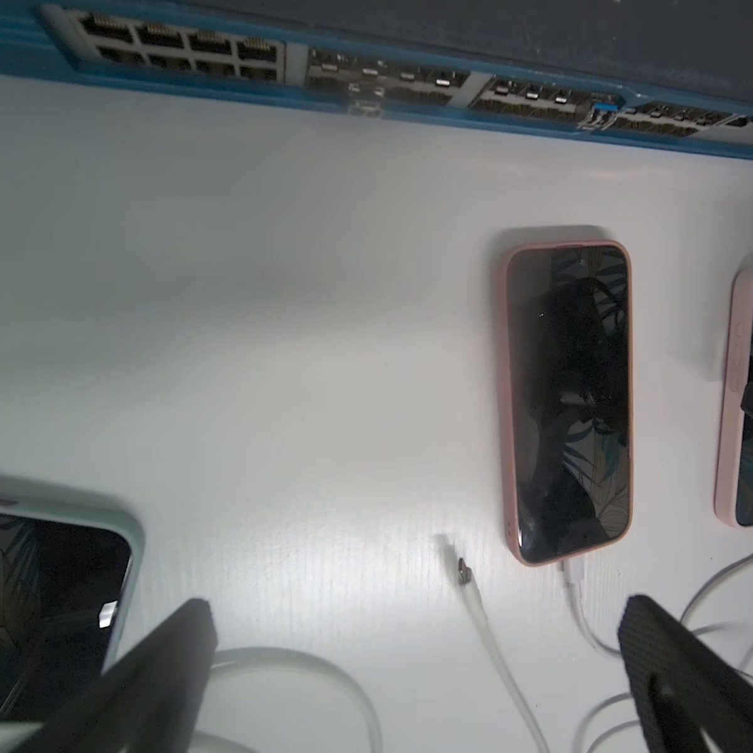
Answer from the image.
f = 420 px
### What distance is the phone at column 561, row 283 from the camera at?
7.9 inches.

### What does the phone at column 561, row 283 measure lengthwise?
5.8 inches.

